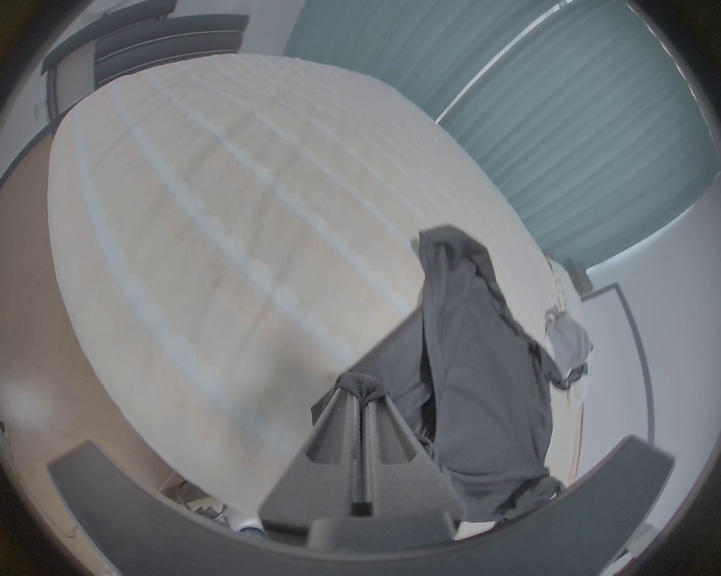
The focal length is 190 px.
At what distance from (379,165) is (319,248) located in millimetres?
207

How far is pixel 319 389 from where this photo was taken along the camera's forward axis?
0.128m

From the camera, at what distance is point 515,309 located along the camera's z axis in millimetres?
353

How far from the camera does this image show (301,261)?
0.523 feet

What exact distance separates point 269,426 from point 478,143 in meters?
1.717

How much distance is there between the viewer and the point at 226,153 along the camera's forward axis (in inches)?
6.18

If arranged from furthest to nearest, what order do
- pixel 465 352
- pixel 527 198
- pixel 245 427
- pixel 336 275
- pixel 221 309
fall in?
1. pixel 527 198
2. pixel 465 352
3. pixel 336 275
4. pixel 221 309
5. pixel 245 427

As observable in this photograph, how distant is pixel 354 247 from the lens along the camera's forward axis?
7.58 inches

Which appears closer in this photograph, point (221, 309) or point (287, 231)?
point (221, 309)

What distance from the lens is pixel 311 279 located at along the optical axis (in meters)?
0.158

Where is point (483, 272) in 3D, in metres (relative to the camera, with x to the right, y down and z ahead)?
(0.193, -0.024, 0.272)

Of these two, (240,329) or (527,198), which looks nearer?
(240,329)

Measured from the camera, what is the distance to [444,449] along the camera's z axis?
0.144 metres

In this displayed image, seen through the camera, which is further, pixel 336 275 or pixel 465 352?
pixel 465 352

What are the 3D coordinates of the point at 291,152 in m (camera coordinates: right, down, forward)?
(-0.083, -0.164, 0.201)

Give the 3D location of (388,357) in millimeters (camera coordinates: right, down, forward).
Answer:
(23, 57, 153)

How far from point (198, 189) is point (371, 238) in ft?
0.586

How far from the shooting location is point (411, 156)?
368mm

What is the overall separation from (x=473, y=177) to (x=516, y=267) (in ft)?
1.331

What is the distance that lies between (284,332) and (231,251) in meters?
0.075

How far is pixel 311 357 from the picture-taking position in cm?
13.5

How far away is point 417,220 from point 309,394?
10.00 inches

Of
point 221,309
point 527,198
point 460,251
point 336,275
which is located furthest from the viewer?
point 527,198
